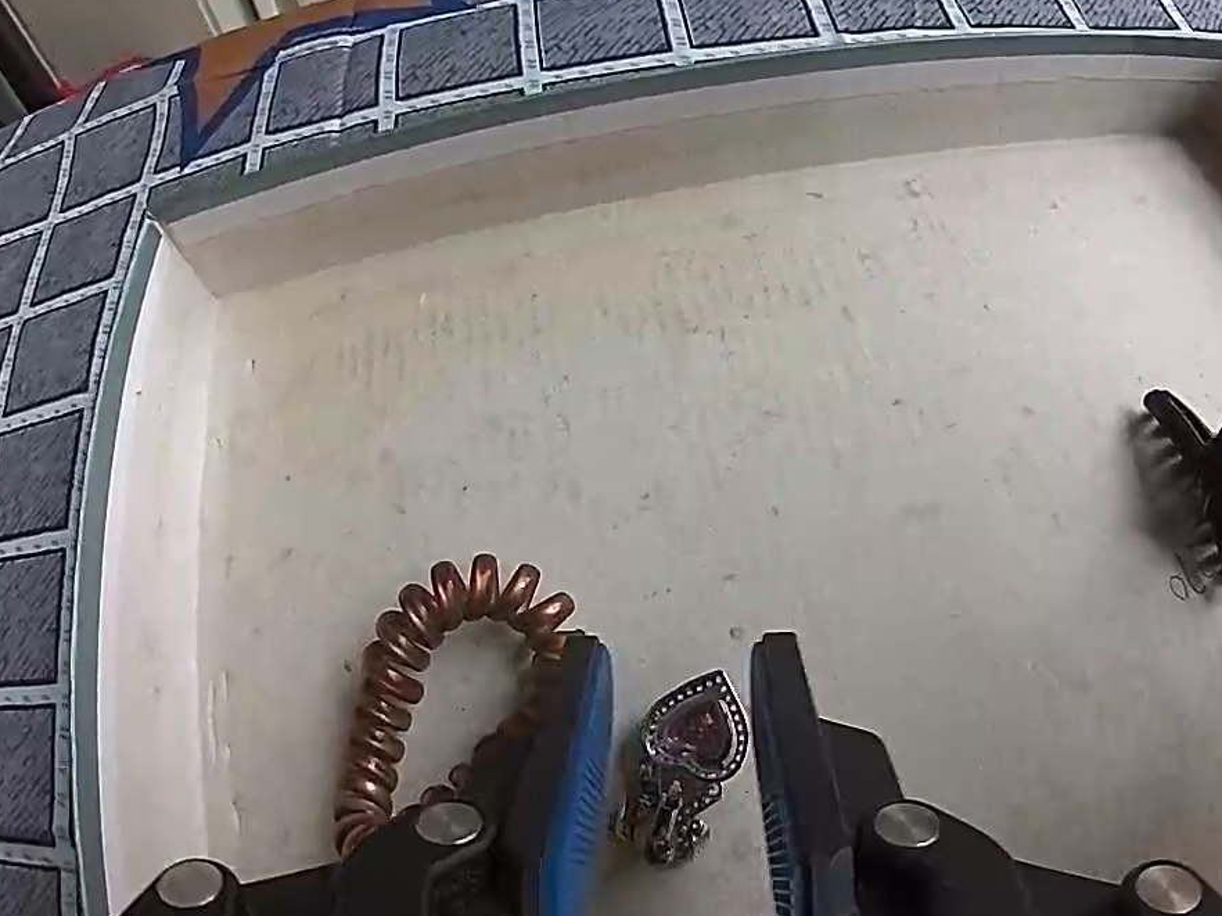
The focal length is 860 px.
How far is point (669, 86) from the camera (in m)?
0.174
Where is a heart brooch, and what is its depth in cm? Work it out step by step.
Position in the image: (682, 767)
Opposite edges: (635, 741), (723, 786)
Size in the image = √((723 − 635)² + (786 − 741)²) = 99 px
Real size ≈ 1.6 cm
Distance from the camera = focal length × real size / size in the image = 860 × 1.6 / 99 = 13.9 cm
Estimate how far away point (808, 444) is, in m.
0.165
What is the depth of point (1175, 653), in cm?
14.1
